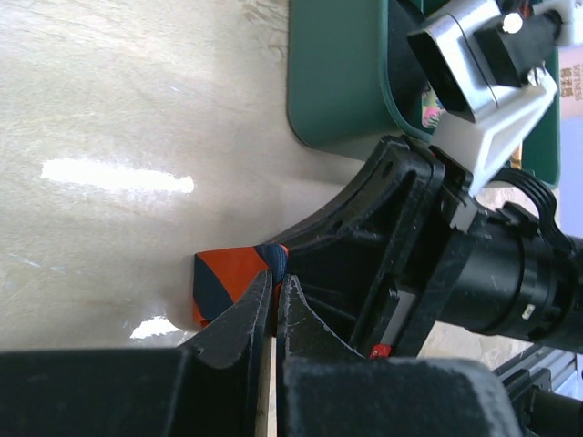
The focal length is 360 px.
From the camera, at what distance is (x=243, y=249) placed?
6.16 inches

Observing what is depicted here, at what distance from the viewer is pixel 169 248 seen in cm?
18.2

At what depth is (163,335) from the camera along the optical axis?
0.586ft

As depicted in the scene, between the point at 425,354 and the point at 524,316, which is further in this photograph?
the point at 425,354

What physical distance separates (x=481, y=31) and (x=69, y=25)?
0.17 m

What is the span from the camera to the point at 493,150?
0.428 feet

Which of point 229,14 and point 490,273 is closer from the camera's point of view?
point 490,273

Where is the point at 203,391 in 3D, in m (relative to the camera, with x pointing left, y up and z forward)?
(0.011, -0.020, 0.041)

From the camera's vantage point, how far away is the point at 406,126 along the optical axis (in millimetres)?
177

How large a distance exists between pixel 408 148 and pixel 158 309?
0.468 feet

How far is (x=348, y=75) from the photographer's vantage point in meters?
0.19

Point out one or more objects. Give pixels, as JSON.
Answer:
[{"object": "striped tie", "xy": [226, 285]}]

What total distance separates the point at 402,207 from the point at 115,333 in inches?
5.54

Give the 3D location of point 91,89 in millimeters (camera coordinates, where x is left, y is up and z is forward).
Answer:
(94, 60, 160)

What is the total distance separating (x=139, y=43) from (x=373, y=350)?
18.4cm

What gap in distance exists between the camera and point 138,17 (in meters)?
0.17

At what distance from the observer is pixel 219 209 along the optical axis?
201mm

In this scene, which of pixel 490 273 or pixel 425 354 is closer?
pixel 490 273
